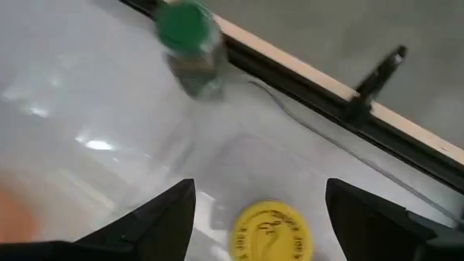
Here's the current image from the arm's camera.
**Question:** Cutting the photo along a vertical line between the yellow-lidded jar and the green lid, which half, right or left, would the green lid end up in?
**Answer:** Left.

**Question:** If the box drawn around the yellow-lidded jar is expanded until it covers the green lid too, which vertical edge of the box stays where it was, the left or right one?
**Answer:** Right.

